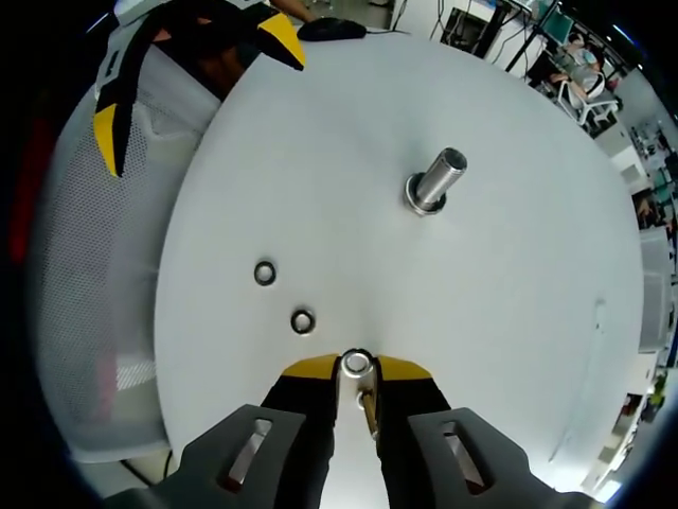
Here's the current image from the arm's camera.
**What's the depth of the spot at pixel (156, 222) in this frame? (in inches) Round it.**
roughly 7 inches

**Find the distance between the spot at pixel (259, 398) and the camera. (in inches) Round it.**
roughly 6 inches

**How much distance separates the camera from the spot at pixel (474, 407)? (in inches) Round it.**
roughly 6 inches

